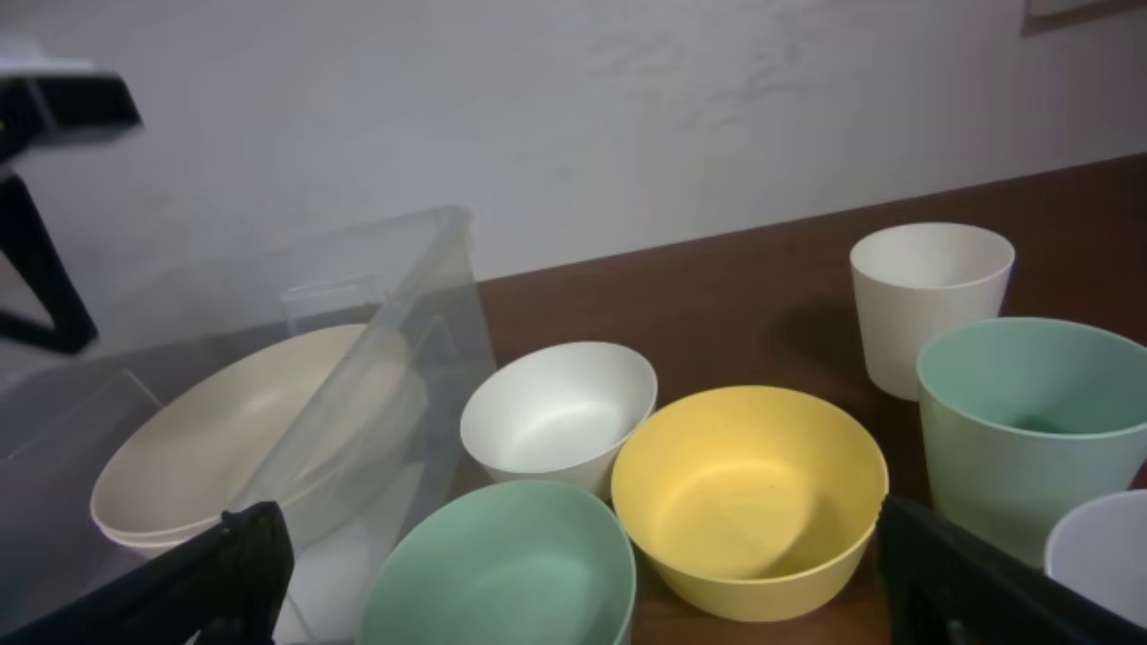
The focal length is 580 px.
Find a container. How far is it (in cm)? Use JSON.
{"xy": [377, 275], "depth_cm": 44.1}
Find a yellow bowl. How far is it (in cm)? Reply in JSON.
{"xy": [750, 472], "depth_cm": 31.7}
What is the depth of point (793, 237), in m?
0.557
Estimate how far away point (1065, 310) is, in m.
0.372
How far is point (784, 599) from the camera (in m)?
0.223
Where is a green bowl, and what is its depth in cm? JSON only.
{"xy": [508, 574], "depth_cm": 29.6}
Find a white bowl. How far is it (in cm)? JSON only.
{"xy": [556, 412], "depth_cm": 40.2}
